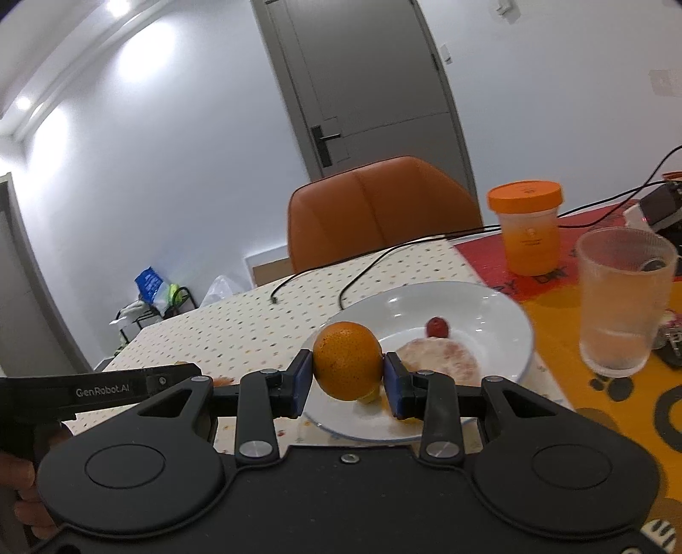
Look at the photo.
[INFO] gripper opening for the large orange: 30 mm
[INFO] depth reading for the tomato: 297 mm
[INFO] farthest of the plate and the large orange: the plate
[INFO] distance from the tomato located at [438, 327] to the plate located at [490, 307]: 55 mm
